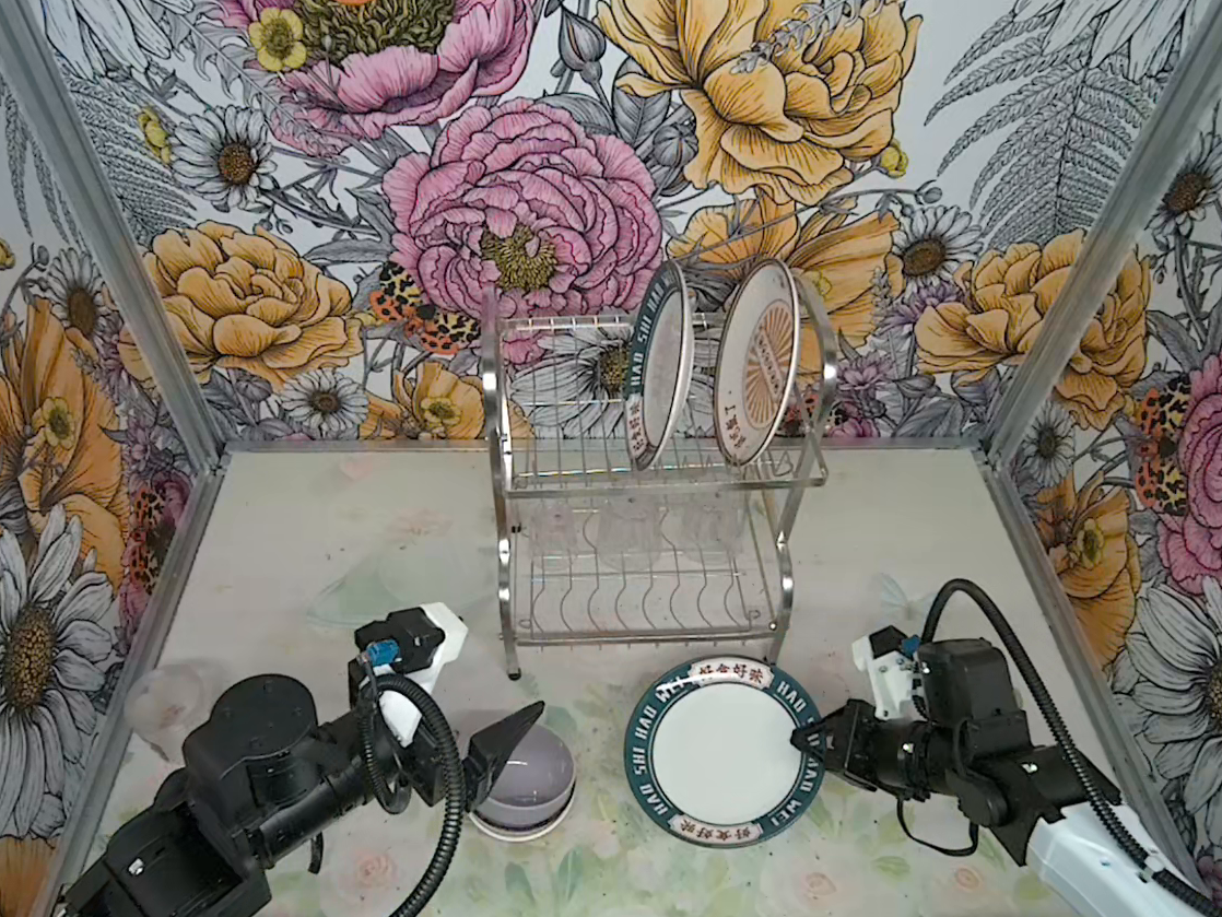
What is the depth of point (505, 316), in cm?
112.3
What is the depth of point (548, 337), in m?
1.144
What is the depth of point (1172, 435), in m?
0.936
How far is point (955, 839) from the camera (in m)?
0.677
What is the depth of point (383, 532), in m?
1.137
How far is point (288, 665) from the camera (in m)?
1.022
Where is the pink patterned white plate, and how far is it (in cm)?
(752, 390), 85.8 cm
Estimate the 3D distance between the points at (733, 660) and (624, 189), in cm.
56.3
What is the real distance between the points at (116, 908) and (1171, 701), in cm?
103.9
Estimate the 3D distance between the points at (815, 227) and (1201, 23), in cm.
41.3
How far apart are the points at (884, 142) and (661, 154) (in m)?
0.255
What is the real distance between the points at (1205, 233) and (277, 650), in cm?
115.1
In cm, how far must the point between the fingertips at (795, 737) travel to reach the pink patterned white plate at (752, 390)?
35.3
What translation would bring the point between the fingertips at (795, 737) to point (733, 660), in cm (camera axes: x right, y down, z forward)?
-5.0, -6.7, 5.7
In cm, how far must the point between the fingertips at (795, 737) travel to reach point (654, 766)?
14.4
